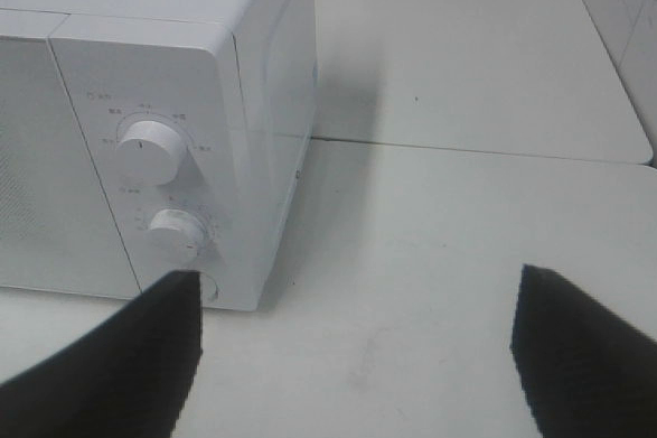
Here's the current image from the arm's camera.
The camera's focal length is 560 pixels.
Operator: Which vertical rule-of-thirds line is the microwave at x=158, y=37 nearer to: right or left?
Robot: left
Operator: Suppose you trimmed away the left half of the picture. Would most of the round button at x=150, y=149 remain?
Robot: no
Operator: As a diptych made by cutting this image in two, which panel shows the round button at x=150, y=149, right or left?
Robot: left
